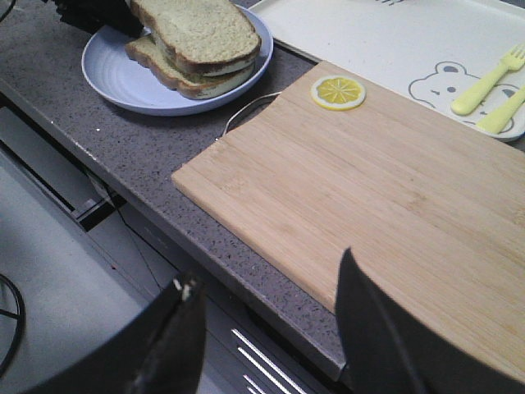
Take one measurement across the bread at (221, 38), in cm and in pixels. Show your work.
Real span ≈ 11.7 cm
Edge pixels: (154, 38), (260, 38)
Span in the image = 260 − 154 = 106 px
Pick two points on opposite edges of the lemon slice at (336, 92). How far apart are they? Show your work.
Real span ≈ 5.9 cm
Edge pixels: (310, 92), (365, 92)
Span in the image = 365 − 310 = 55 px
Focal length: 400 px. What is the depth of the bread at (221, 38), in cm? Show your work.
Distance = focal length × real span / span in the image = 400 × 11.7 / 106 = 44.2 cm
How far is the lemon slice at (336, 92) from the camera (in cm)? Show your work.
Distance = focal length × real span / span in the image = 400 × 5.9 / 55 = 42.9 cm
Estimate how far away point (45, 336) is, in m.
1.142
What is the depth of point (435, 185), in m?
0.359
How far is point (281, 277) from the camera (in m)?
0.326
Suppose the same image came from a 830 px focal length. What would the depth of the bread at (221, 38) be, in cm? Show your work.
Distance = focal length × real span / span in the image = 830 × 11.7 / 106 = 91.6 cm
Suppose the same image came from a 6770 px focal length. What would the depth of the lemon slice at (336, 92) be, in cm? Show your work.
Distance = focal length × real span / span in the image = 6770 × 5.9 / 55 = 726.2 cm
